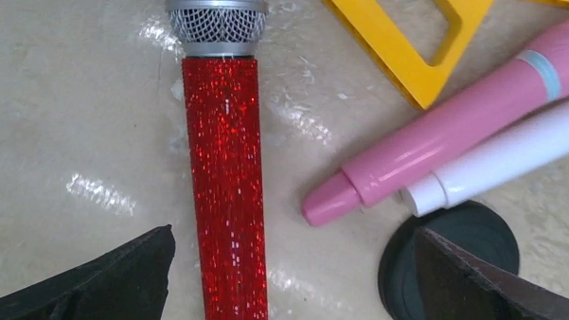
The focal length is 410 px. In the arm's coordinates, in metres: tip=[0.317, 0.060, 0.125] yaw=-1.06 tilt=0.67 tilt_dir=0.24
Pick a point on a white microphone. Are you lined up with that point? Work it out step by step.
White microphone: at (560, 133)
Going straight down, the gripper lands at: (263, 171)
Gap right in the picture ≈ 0.191 m
Gap up in the picture ≈ 0.025 m
Picture right, in the arm's axes = (cos(yaw), sin(yaw)) = (cos(-1.06), sin(-1.06)) = (0.489, -0.872)
Picture up, in the arm's axes = (-sin(yaw), cos(yaw)) = (0.872, 0.489)
Move = gap right × picture right + gap up × picture up = 0.191 × (0.489, -0.872) + 0.025 × (0.872, 0.489) = (0.115, -0.154) m
Target = tip + move = (0.317, 0.060) + (0.115, -0.154) = (0.432, -0.094) m
Distance to move = √(0.115² + (-0.154)²) = 0.192 m
Lined up (within 0.02 m)? 0.192 ≥ 0.02, so no
